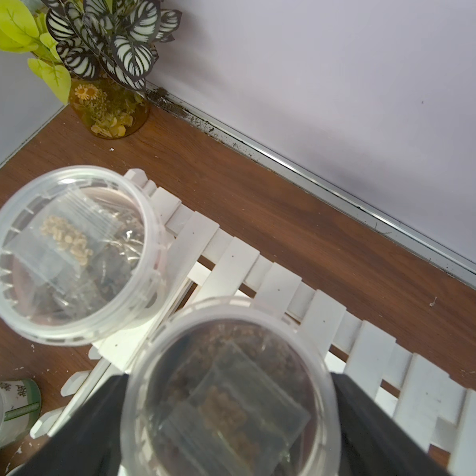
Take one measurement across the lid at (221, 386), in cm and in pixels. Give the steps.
True size ≈ 6.6 cm
Endpoints: (128, 386), (332, 386)
Apparent size = 332 - 128 = 204 px
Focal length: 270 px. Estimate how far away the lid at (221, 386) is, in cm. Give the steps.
Depth = focal length × true size / apparent size = 270 × 6.6 / 204 = 8.7 cm
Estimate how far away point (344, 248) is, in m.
0.478
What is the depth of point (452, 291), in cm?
44.7
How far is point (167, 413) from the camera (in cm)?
8.4
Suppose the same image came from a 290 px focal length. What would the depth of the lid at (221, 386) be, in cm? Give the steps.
Depth = focal length × true size / apparent size = 290 × 6.6 / 204 = 9.4 cm
